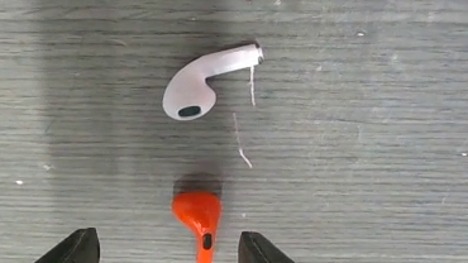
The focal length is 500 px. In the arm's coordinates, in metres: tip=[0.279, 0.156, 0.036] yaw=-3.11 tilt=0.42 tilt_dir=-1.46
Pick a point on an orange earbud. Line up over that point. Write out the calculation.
Orange earbud: pixel (196, 209)
Going straight down, the gripper lands at: (170, 206)
Offset right in the picture ~ 0.009 m
Offset up in the picture ~ 0.002 m
Picture right, in the arm's axes = (cos(yaw), sin(yaw)) = (cos(-3.11), sin(-3.11)) = (-1.000, -0.032)
Picture up, in the arm's axes = (-sin(yaw), cos(yaw)) = (0.032, -1.000)
Move = offset right * picture right + offset up * picture up = 0.009 * (-1.000, -0.032) + 0.002 * (0.032, -1.000) = (-0.009, -0.002) m
New position = tip + move = (0.279, 0.156) + (-0.009, -0.002) = (0.270, 0.154) m
Length of the move = sqrt((-0.009)**2 + (-0.002)**2) = 0.009 m
Lined up already (within 0.02 m)? 0.009 < 0.02, so yes
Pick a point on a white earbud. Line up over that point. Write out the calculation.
White earbud: pixel (190, 97)
Going straight down, the gripper lands at: (170, 206)
Offset right in the picture ~ 0.006 m
Offset up in the picture ~ 0.041 m
Picture right, in the arm's axes = (cos(yaw), sin(yaw)) = (cos(-3.11), sin(-3.11)) = (-1.000, -0.032)
Picture up, in the arm's axes = (-sin(yaw), cos(yaw)) = (0.032, -1.000)
Move = offset right * picture right + offset up * picture up = 0.006 * (-1.000, -0.032) + 0.041 * (0.032, -1.000) = (-0.005, -0.041) m
New position = tip + move = (0.279, 0.156) + (-0.005, -0.041) = (0.274, 0.115) m
Length of the move = sqrt((-0.005)**2 + (-0.041)**2) = 0.041 m
Lined up already (within 0.02 m)? 0.041 >= 0.02, so no
